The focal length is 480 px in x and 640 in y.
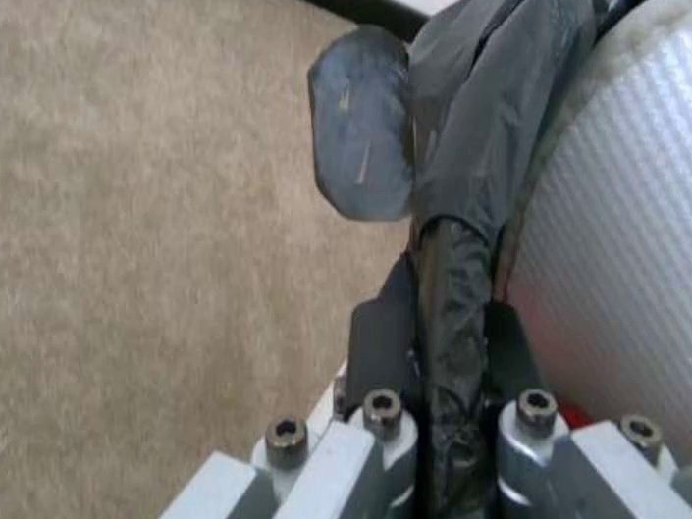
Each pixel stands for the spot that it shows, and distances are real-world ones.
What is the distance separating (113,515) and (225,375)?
0.466ft

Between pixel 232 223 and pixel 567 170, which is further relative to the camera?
pixel 232 223

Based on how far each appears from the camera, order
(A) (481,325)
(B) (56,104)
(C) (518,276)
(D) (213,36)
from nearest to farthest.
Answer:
1. (A) (481,325)
2. (C) (518,276)
3. (B) (56,104)
4. (D) (213,36)

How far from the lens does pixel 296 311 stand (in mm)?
590

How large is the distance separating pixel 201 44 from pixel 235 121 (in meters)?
0.107

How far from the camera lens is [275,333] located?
0.568 m

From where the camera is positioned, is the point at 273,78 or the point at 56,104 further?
the point at 273,78

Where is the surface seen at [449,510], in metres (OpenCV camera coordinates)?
(0.020, 0.036, 0.089)

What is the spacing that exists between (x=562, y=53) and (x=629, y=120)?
23mm

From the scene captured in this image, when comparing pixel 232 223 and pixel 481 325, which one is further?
pixel 232 223

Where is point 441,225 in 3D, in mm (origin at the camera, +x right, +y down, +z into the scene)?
(22, -6, 107)

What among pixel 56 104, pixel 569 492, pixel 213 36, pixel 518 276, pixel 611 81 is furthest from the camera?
pixel 213 36

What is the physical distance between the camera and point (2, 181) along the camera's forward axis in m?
0.520

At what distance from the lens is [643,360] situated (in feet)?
0.448

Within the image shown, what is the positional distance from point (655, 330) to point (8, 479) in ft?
1.605

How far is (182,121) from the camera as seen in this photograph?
64.1 centimetres

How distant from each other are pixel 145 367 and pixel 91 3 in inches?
15.24

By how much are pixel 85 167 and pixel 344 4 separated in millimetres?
484

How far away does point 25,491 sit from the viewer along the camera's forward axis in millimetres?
422

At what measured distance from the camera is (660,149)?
4.75 inches

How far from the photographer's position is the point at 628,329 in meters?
0.137

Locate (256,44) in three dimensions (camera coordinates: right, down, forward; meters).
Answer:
(-0.133, -0.245, 0.758)

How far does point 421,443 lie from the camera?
0.095 m
